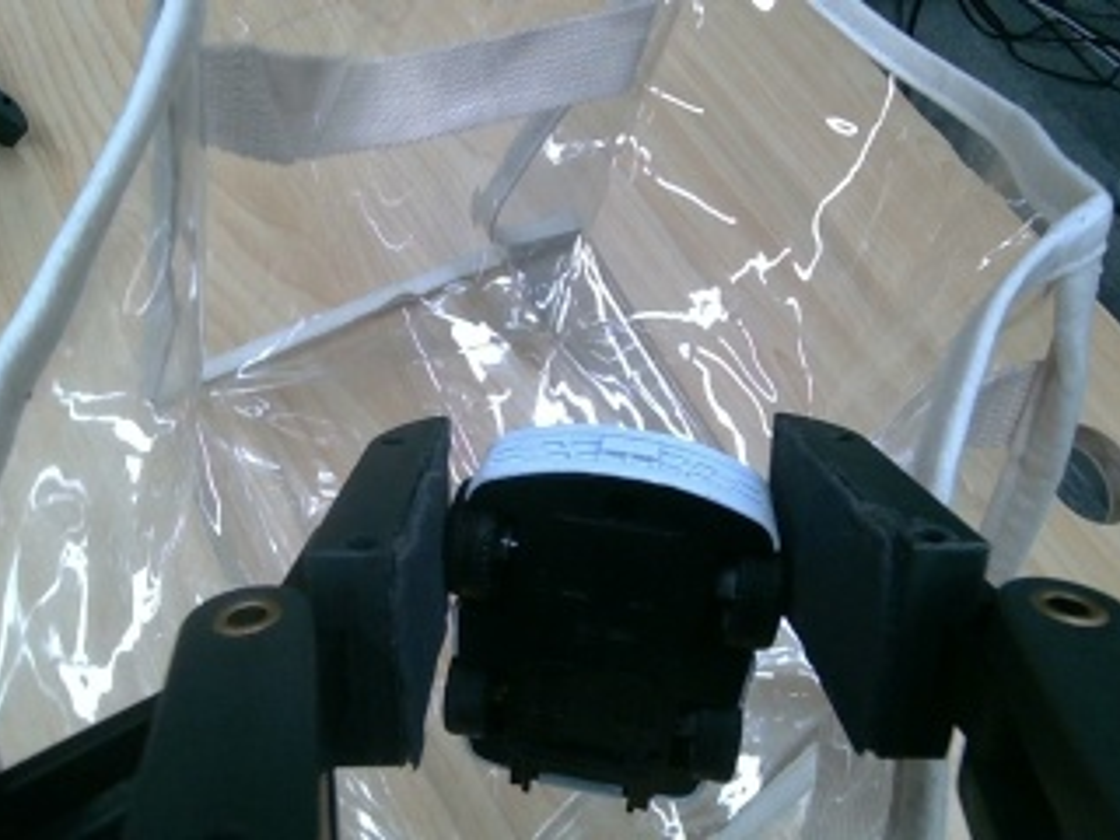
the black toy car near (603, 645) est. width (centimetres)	3.8
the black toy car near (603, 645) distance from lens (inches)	3.7
